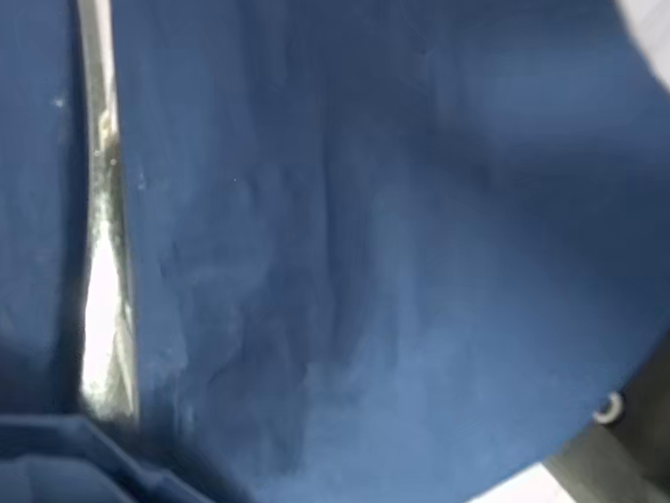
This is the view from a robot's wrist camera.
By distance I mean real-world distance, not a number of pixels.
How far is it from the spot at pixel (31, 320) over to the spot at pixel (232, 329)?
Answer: 36mm
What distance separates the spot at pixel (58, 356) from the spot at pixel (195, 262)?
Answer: 27mm
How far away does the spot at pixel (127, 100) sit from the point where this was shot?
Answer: 83mm
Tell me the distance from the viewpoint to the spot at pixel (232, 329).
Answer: 105mm
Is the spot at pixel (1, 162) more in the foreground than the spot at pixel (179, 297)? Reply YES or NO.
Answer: YES
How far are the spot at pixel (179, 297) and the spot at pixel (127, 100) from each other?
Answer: 32mm
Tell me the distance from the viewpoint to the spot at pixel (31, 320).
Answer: 81mm
